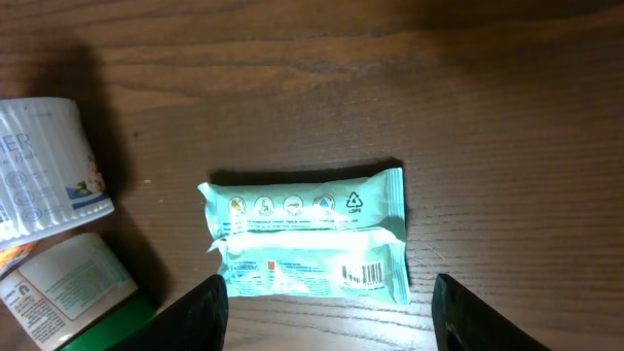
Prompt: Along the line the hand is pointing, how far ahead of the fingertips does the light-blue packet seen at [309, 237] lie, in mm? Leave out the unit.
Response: 100

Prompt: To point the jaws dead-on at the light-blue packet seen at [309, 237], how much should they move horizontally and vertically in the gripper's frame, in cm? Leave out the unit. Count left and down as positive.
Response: [1.0, 4.3]

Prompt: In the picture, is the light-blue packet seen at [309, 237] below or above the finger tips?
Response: above

